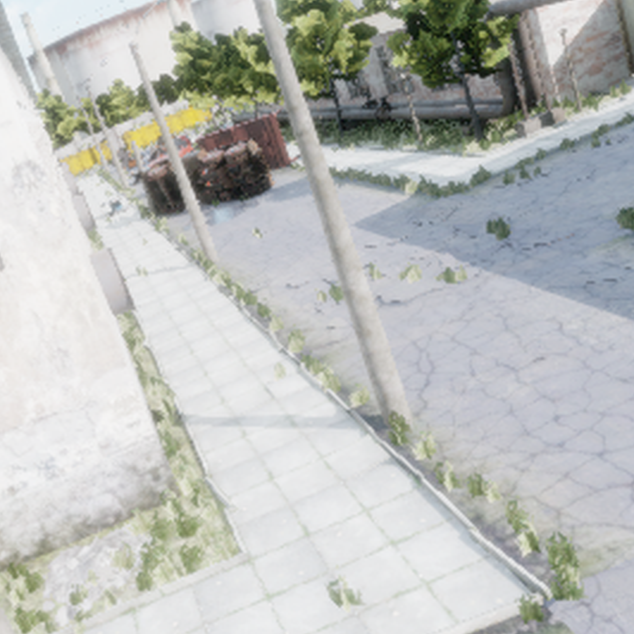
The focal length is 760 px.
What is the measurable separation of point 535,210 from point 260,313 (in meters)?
8.50

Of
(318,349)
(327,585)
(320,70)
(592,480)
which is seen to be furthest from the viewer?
(320,70)

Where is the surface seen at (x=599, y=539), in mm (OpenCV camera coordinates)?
(3473, 2861, 11011)

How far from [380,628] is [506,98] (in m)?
26.9

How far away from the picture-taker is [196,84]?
6675 centimetres

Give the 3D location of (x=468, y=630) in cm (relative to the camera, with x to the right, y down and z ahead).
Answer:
(170, 378, 999)

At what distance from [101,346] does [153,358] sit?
8.89 m

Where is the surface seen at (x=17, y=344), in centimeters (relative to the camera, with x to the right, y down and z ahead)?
(-534, 50, 1282)

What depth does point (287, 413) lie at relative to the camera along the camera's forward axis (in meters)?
16.6

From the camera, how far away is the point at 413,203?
29.0 metres

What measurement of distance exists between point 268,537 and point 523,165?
65.4ft

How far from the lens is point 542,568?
1076 centimetres

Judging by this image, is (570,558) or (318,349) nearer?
(570,558)

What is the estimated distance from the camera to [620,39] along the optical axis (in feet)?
119

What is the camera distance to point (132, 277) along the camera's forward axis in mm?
32399

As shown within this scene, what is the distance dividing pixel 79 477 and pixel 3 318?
340 centimetres

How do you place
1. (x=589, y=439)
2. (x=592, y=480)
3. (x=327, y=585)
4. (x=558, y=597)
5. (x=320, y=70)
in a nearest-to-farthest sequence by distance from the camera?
(x=558, y=597)
(x=327, y=585)
(x=592, y=480)
(x=589, y=439)
(x=320, y=70)

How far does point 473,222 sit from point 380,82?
28.9 m

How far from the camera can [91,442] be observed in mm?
13732

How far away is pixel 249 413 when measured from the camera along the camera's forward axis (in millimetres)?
17110

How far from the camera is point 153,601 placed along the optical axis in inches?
470

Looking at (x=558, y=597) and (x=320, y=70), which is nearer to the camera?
(x=558, y=597)

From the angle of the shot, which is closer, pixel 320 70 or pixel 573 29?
pixel 573 29
